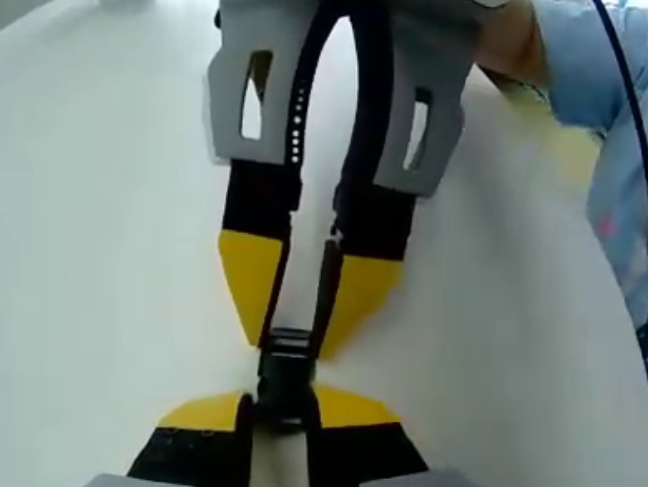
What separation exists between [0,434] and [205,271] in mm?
128

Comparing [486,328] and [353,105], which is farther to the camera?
[353,105]

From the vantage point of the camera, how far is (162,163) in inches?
7.65

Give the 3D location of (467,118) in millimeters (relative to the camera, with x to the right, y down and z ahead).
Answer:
(118, -97, 254)

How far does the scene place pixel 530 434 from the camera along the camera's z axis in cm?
11.4

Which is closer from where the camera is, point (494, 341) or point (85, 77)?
point (494, 341)

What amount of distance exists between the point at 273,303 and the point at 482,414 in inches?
3.80

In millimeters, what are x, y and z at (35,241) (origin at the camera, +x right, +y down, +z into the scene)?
(-160, 1, 149)

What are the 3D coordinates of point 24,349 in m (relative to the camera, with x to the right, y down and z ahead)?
(-0.135, 0.052, 0.113)

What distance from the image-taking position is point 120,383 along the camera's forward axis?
0.376 feet

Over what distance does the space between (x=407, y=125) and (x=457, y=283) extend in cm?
8.8

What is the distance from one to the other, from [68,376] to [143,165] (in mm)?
134

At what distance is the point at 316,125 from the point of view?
22.7 centimetres

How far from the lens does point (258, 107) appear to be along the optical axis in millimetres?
238

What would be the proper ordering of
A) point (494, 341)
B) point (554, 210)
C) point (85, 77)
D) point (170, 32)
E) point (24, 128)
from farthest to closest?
point (170, 32) > point (85, 77) > point (24, 128) > point (554, 210) > point (494, 341)

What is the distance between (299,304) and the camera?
14.6cm

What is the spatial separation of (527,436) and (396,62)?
0.15 m

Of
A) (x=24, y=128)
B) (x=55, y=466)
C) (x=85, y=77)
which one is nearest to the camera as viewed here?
(x=55, y=466)

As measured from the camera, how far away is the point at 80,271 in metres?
0.14

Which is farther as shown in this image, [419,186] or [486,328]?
[486,328]

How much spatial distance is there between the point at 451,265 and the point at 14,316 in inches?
8.63

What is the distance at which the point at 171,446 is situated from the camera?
0.220 feet

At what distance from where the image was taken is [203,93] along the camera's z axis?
249 millimetres
